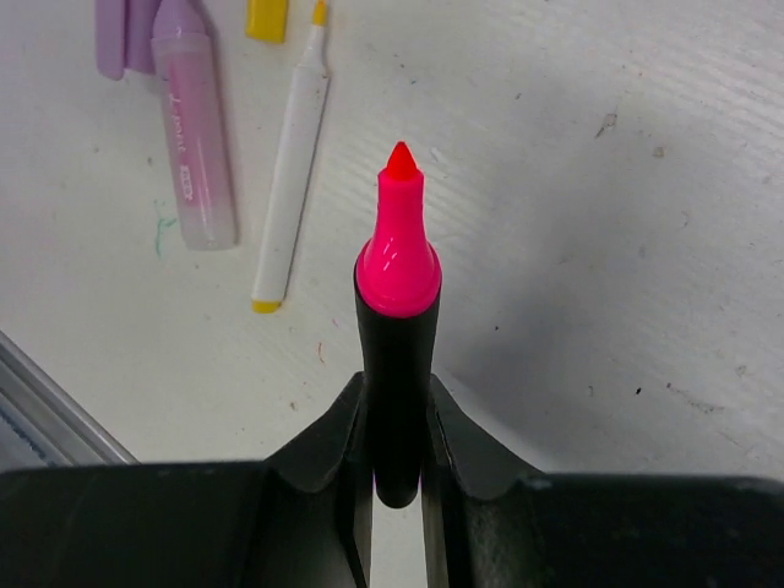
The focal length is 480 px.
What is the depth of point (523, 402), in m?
0.160
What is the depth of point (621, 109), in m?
0.125
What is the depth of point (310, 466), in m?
0.076
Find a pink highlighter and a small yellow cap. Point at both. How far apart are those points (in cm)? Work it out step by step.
Pink highlighter: at (180, 42), depth ≈ 16.8 cm
Small yellow cap: at (260, 306), depth ≈ 18.8 cm
Difference across the image ≈ 9.7 cm
Depth difference = 18.8 − 16.8 = 2.0 cm
Straight-line distance = √(difference across the image² + depth difference²) = √(9.7² + 2.0²) = 9.9 cm
